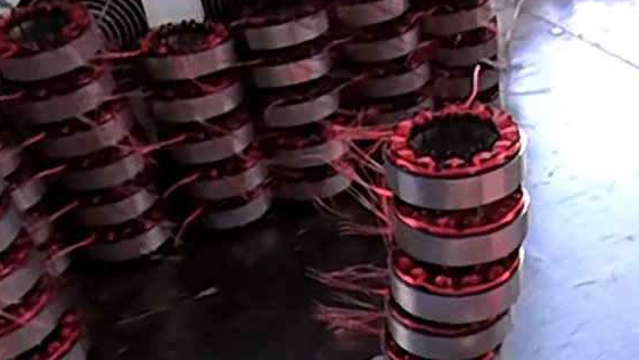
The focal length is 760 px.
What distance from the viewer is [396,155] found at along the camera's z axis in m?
0.460

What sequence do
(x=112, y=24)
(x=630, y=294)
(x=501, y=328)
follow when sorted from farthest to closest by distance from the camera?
1. (x=112, y=24)
2. (x=630, y=294)
3. (x=501, y=328)

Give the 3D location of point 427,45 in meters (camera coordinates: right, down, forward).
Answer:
(0.109, -0.136, 0.760)

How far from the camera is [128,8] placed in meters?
0.715

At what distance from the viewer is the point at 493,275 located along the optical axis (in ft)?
1.534

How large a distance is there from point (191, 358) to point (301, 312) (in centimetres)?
9.3

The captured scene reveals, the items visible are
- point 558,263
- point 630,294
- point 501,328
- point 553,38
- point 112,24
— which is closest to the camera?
point 501,328

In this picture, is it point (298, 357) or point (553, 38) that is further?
point (553, 38)

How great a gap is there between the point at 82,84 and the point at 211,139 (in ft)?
0.381

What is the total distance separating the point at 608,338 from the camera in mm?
546

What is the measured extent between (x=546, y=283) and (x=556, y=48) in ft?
1.328

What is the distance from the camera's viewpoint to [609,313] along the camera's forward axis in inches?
22.20

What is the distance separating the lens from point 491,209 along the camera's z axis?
1.502 feet

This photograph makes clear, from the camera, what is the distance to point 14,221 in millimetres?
570

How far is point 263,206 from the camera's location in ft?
2.445

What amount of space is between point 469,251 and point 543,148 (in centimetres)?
36.7

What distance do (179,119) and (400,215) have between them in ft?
0.922

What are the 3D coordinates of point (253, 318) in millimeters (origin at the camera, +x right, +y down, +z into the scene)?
(-54, 115, 633)

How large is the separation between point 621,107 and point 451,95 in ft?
0.676

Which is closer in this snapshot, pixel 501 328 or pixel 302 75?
pixel 501 328

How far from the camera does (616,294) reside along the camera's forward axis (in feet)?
1.892

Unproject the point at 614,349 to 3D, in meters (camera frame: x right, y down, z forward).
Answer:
(0.215, 0.123, 0.536)

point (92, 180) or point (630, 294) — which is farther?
point (92, 180)
